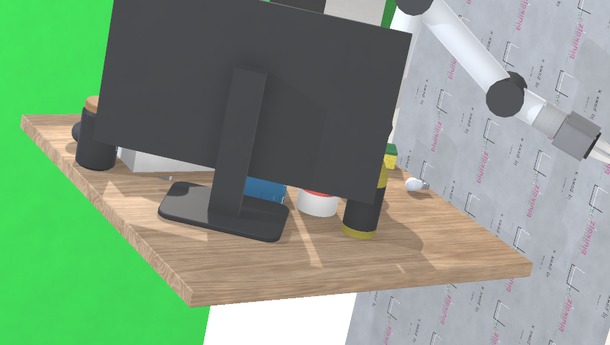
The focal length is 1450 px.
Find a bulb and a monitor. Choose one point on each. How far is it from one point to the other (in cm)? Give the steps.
Bulb: pixel (416, 185), depth ≈ 287.3 cm
Monitor: pixel (250, 103), depth ≈ 249.0 cm
Difference in the image plane ≈ 34.5 cm
Depth difference = 287.3 - 249.0 = 38.3 cm
Total distance = sqrt(difference in the image plane^2 + depth difference^2) = sqrt(34.5^2 + 38.3^2) = 51.5 cm
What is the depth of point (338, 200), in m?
2.696
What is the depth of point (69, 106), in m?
3.278
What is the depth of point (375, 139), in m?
2.513
